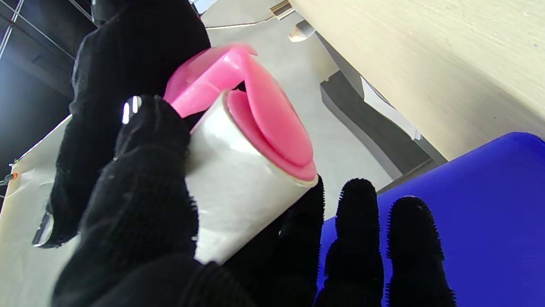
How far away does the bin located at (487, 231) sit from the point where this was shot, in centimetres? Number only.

22.9

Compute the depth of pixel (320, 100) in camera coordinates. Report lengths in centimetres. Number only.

76.7

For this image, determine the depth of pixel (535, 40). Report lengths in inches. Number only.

7.8

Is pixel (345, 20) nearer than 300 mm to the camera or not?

No

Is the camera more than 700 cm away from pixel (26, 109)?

No

